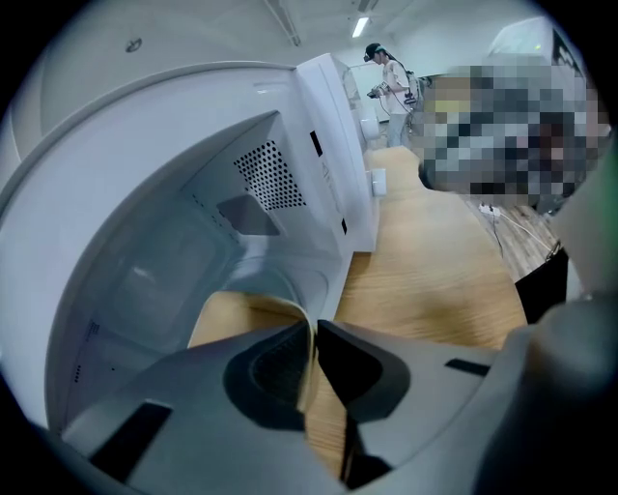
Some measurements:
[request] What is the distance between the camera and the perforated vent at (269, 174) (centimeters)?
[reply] 12.2
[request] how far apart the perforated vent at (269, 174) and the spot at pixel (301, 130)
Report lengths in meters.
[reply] 0.048
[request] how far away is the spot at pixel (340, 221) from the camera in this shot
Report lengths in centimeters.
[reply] 17.0
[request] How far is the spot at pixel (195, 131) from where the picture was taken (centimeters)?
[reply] 3.7
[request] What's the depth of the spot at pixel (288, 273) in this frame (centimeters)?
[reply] 21.0
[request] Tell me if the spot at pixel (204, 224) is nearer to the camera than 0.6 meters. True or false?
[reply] true
